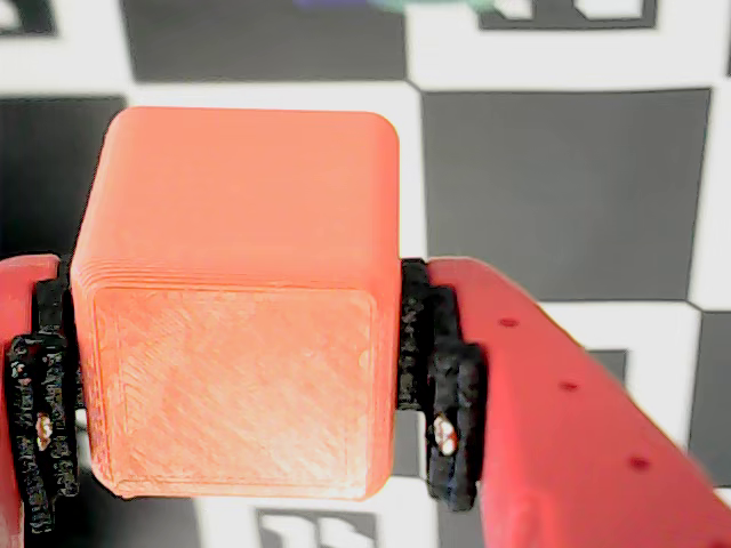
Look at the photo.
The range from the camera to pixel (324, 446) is 113 millimetres.
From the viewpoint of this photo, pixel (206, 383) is 107 millimetres away.
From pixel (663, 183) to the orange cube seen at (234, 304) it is 224 millimetres.
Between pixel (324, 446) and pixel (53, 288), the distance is 48 millimetres.
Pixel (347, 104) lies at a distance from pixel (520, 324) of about 190 millimetres.
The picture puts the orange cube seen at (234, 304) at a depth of 103 millimetres.
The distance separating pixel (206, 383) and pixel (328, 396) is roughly 18 millimetres.
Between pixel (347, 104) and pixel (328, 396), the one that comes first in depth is pixel (328, 396).
